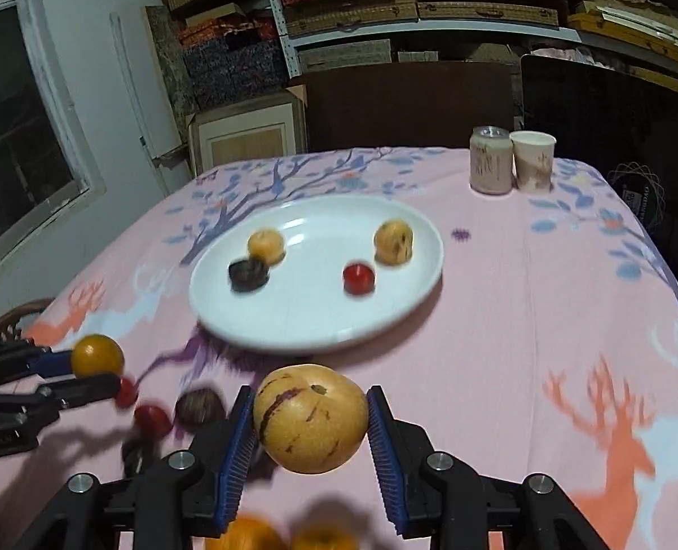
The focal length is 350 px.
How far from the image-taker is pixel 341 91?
1.275 m

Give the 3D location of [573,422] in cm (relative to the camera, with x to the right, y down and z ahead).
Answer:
(16.7, 9.8, 18.7)

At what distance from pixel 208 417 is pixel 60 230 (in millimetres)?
1365

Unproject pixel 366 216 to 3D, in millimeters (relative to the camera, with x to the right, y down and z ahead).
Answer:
(35, -73, 423)

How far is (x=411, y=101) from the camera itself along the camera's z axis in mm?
1214

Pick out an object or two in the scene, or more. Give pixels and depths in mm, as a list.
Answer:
- paper cup (533,161): 424 mm
- can (491,161): 439 mm

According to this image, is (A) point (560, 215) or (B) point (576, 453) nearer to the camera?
(B) point (576, 453)

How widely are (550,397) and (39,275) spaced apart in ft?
5.063

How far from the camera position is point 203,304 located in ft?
1.023

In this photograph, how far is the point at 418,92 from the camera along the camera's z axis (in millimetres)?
1186

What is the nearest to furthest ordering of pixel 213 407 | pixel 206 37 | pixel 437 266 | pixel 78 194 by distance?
pixel 213 407, pixel 437 266, pixel 78 194, pixel 206 37

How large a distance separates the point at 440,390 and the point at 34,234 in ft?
4.852

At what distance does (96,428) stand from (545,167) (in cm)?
63.1

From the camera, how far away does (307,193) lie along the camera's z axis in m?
0.558

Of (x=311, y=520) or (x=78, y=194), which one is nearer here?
(x=311, y=520)

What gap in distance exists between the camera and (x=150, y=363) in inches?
11.88

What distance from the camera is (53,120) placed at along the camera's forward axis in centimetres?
99.4

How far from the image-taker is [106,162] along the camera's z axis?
4.035ft
